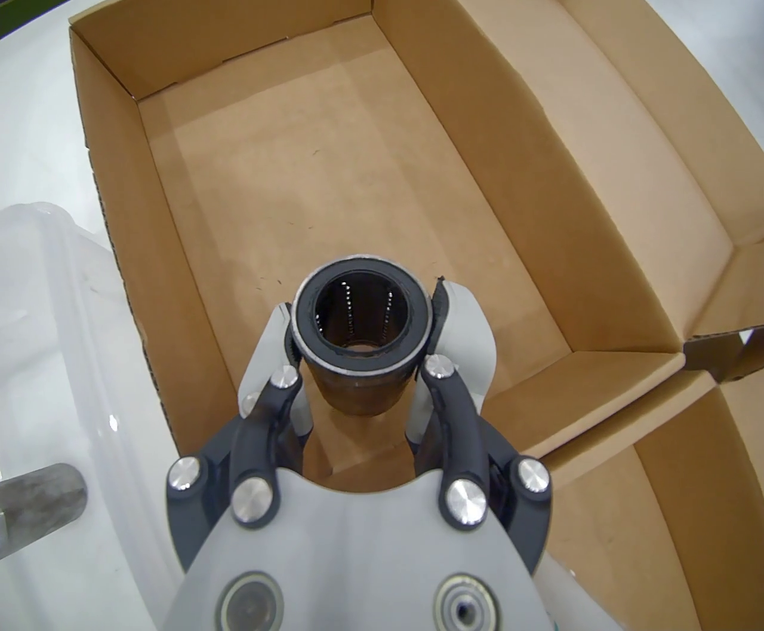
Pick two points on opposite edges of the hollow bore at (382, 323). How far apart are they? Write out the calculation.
True size ≈ 5.0 cm
Opposite edges: (307, 362), (429, 300)
Size in pixels = sqrt((429 - 307)^2 + (362 - 300)^2) = 137 px
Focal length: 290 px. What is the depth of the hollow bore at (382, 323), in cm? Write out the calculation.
Distance from the camera = focal length * true size / size in pixels = 290 * 5.0 / 137 = 10.6 cm
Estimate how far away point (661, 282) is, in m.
0.119
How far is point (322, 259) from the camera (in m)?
0.187
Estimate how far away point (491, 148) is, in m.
0.172
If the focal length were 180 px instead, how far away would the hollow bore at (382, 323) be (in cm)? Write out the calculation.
Distance from the camera = focal length * true size / size in pixels = 180 * 5.0 / 137 = 6.6 cm
